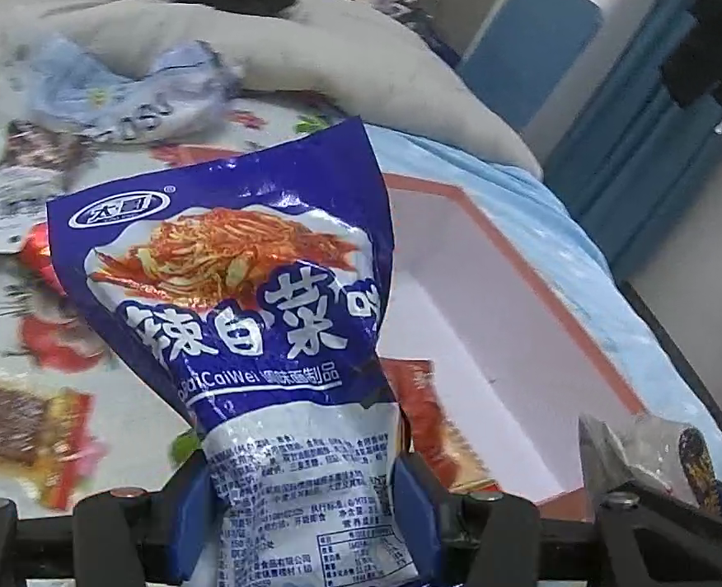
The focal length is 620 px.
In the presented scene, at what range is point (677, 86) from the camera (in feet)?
4.566

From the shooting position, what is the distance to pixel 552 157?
2.533 meters

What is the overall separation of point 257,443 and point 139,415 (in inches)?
11.20

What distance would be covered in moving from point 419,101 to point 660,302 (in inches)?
69.82

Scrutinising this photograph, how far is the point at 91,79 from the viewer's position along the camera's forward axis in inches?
24.27

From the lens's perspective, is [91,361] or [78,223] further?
[91,361]

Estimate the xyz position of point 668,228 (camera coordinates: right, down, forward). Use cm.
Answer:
(123.6, -26.8, 224.5)

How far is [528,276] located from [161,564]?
49.9 cm

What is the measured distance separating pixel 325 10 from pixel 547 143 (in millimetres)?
1631

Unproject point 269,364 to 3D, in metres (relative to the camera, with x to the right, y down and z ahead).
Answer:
(-0.021, 0.017, 0.143)

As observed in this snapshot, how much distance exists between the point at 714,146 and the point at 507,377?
196.4 centimetres

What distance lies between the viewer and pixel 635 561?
0.260 feet

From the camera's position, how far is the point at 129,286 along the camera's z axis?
0.477 ft

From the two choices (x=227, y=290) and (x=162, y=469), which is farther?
(x=162, y=469)

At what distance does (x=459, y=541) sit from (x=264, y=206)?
0.106 meters

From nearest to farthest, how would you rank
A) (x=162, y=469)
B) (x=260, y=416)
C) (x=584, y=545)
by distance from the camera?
(x=584, y=545) → (x=260, y=416) → (x=162, y=469)

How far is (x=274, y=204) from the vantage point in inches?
6.72

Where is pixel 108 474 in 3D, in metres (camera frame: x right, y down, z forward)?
(-0.151, 0.109, 0.339)

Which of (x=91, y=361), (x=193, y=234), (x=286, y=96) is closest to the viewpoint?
(x=193, y=234)

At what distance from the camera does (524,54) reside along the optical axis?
1794 millimetres

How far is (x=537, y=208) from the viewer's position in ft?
3.315

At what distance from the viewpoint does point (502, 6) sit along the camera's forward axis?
6.077 ft

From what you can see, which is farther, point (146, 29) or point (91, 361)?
point (146, 29)
